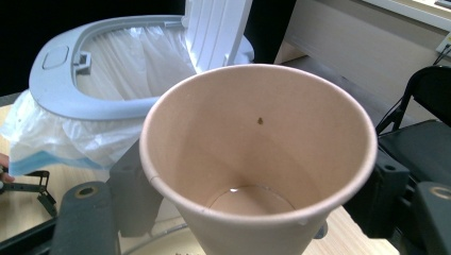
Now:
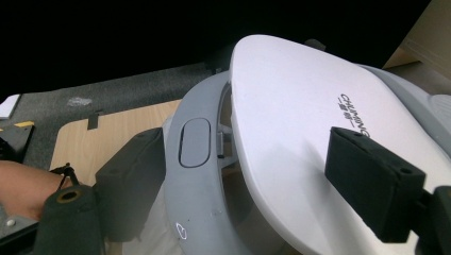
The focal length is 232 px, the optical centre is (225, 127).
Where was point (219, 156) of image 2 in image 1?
[74, 64]
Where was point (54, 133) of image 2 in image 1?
out of view
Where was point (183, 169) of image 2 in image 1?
[44, 71]
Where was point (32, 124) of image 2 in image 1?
out of view
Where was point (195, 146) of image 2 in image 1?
[55, 59]
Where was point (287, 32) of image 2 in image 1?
hidden
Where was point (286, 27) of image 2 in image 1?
hidden
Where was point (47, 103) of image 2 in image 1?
out of view
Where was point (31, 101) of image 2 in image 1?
out of view
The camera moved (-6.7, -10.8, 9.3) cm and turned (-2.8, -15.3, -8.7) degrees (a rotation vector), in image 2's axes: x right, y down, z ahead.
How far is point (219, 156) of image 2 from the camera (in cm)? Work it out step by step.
Same point in image 1: (74, 64)
Lens distortion: small
With the camera's turn undone = (74, 64) rotated by (2.8, 15.3, 8.7) degrees = (159, 44)
Shift in y = 44 - 156 = -112 px
Pixels from centre = 44 - 127 = -83 px
Depth = (focal length * move down - pixels from centre * move ahead) / shift = (232 * (-10.8) - (-83) * 9.3) / (-112) = (-2505.6 - (-771.9)) / (-112) = -1733.7 / (-112) = 15.5 cm
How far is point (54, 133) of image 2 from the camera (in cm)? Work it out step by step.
Same point in image 1: out of view, so can't triangulate
Depth ~ 138.3 cm
